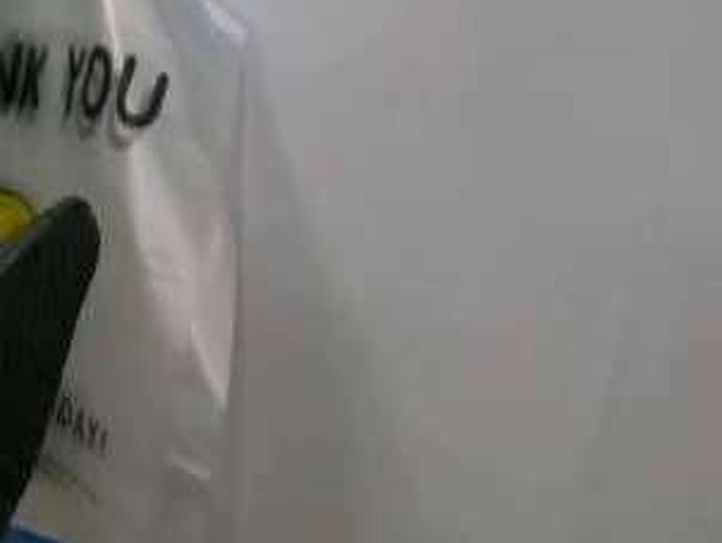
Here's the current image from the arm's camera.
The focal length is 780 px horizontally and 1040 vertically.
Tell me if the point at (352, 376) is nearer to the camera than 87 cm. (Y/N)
Y

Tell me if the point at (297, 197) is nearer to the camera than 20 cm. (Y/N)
N

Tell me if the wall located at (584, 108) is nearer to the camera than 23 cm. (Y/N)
N

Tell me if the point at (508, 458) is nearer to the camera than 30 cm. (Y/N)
N

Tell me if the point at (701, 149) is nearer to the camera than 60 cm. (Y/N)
Y

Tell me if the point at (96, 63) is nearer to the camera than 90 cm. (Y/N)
Y

